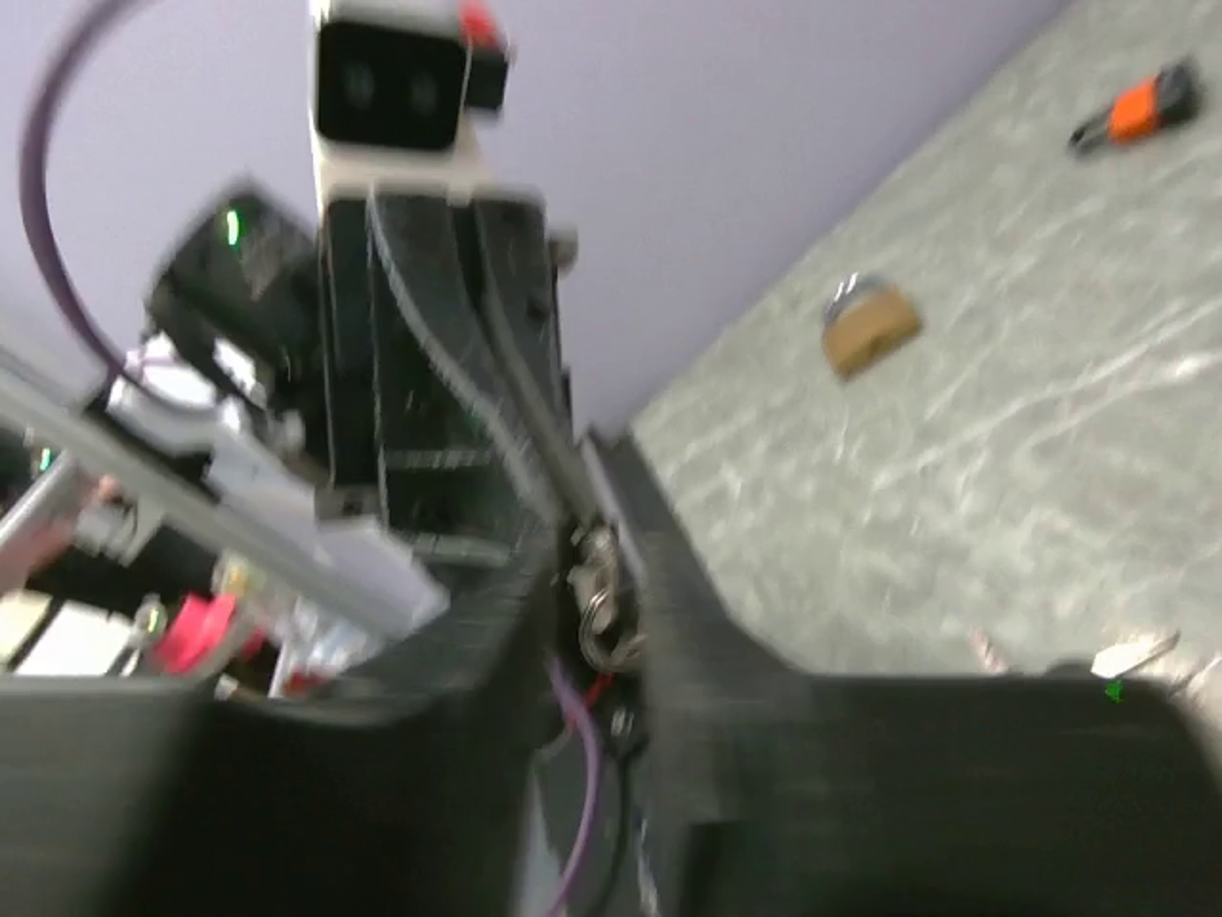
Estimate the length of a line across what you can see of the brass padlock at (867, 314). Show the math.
True span ≈ 6.4 cm
Opposite edges: (823, 345), (899, 294)
Span in pixels = √((899 − 823)² + (345 − 294)²) = 92 px
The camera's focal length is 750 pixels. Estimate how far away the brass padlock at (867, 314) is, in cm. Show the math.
Depth = focal length × true span ÷ span in pixels = 750 × 6.4 ÷ 92 = 52.2 cm
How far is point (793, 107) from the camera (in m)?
0.685
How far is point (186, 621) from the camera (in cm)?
125.2
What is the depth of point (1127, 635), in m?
0.301
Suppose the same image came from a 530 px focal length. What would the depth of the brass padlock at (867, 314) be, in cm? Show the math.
Depth = focal length × true span ÷ span in pixels = 530 × 6.4 ÷ 92 = 36.9 cm
